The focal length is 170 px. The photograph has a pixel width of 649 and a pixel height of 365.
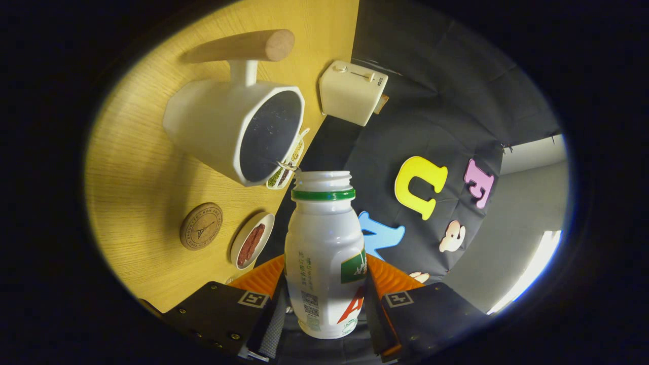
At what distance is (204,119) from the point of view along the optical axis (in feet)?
0.217

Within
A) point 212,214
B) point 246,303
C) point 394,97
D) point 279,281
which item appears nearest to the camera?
point 246,303

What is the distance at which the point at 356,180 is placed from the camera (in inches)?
29.33

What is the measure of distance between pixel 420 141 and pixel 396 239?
0.594 m

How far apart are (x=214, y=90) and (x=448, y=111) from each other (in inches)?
45.83

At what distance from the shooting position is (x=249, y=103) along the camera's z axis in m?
0.063

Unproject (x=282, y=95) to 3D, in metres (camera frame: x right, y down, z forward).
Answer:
(-0.029, -0.067, 0.085)

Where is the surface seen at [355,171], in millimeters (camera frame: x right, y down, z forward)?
(124, -91, 742)

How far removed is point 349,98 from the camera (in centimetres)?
35.5

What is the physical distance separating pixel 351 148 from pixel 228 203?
1.999 ft

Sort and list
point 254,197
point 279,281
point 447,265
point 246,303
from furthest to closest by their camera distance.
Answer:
point 447,265 → point 254,197 → point 279,281 → point 246,303

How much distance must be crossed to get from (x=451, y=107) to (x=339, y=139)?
814 millimetres

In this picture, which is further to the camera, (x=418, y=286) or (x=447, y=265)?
(x=447, y=265)

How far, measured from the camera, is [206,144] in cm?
7.1

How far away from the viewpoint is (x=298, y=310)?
10.0cm

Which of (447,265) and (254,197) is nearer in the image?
(254,197)

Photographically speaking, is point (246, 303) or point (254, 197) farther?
point (254, 197)

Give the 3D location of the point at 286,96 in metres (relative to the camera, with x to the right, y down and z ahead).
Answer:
(-0.028, -0.070, 0.091)

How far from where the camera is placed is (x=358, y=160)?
0.739 m

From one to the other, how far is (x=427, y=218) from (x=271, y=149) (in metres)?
0.897

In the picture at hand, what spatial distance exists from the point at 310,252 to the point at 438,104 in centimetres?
113.2

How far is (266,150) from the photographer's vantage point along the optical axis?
0.396 feet

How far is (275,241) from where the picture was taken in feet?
2.486
